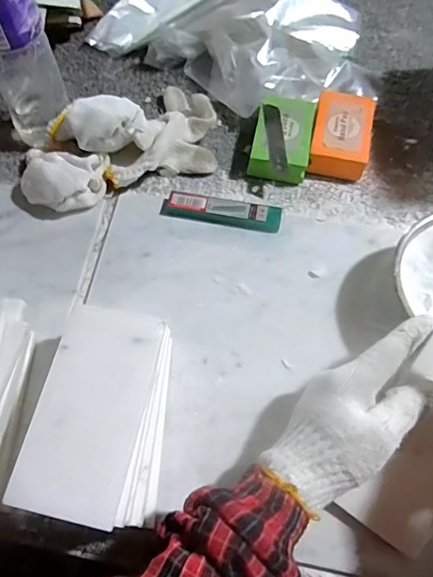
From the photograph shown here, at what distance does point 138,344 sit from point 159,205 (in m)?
0.185

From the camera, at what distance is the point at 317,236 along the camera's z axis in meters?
0.476

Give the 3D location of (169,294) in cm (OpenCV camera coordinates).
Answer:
(-4.4, 0.6, 44.5)

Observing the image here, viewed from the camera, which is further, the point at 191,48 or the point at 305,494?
the point at 191,48

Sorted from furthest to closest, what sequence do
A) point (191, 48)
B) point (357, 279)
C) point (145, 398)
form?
point (191, 48) → point (357, 279) → point (145, 398)

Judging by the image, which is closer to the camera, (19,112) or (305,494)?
(305,494)

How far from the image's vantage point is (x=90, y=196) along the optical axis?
47.0 centimetres

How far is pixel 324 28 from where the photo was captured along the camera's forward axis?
1.802 feet

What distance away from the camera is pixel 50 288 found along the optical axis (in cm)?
44.0

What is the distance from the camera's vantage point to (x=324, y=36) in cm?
55.2

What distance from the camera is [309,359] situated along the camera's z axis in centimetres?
41.9

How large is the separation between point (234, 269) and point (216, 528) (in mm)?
241

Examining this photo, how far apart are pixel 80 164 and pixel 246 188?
6.88 inches

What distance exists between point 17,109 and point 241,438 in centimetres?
40.5

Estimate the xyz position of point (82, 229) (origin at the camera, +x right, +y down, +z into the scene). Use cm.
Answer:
(-13.5, -6.0, 47.1)

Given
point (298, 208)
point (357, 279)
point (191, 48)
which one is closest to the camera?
point (357, 279)

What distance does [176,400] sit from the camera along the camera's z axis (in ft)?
1.298

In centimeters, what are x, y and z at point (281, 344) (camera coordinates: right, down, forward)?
(5.7, 5.0, 42.6)

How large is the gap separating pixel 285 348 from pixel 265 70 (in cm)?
31.6

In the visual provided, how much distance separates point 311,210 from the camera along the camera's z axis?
499 millimetres

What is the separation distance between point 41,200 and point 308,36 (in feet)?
1.151

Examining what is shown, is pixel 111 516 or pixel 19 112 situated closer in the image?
pixel 111 516

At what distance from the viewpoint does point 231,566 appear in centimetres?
26.9
